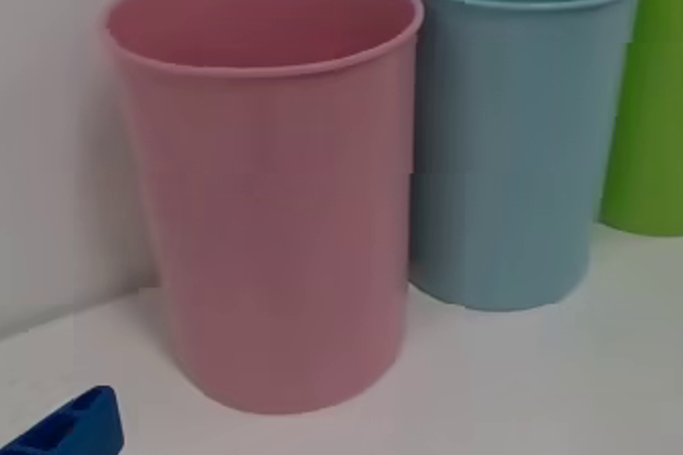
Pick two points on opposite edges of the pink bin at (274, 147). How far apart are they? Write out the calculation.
Actual size ≈ 14.3 cm
Edges: (143, 188), (408, 188)
Size in the image = 408 - 143 = 265 px
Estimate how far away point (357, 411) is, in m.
0.478
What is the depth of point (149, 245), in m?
0.559
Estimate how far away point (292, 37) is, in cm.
50.2
